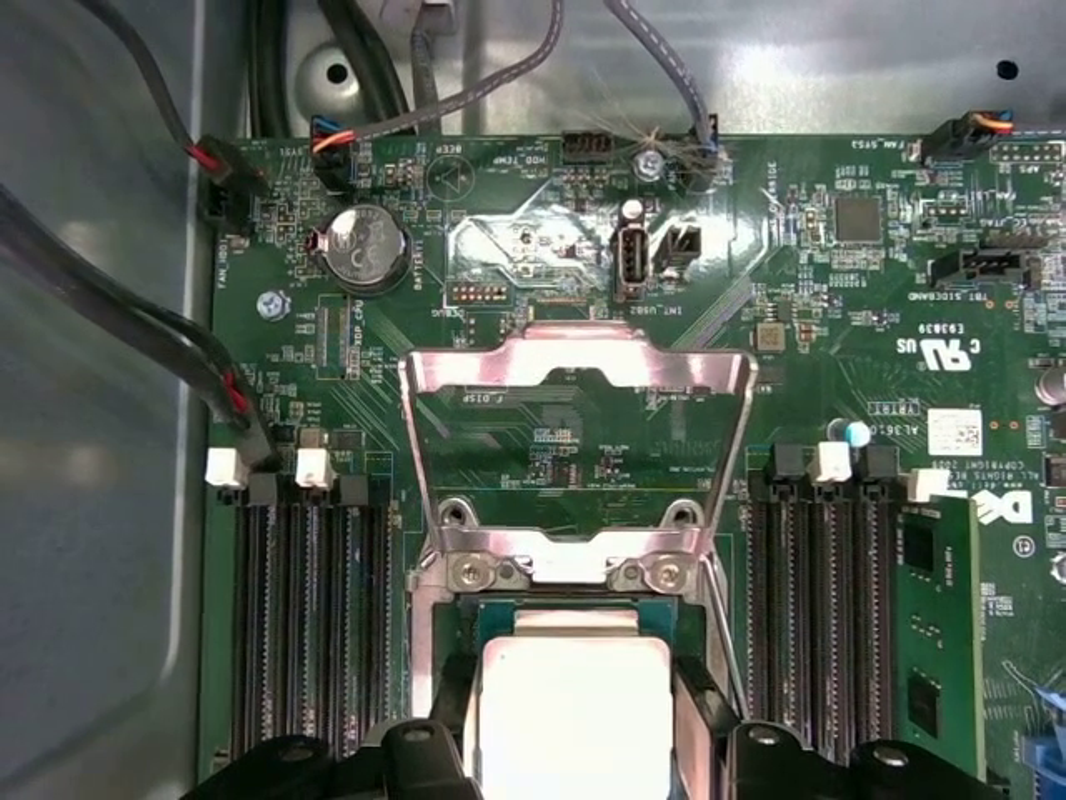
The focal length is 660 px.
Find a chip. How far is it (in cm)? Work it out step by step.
Pixel: (856, 212)
Edges: (835, 220), (880, 220)
Apparent size = 880 - 835 = 45 px
True size ≈ 1.1 cm
Distance from the camera = focal length · true size / apparent size = 660 · 1.1 / 45 = 16.1 cm
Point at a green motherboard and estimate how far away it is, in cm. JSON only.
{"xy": [797, 262], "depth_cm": 16.3}
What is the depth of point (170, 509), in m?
0.154
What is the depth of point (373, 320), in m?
0.165
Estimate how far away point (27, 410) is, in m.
0.112
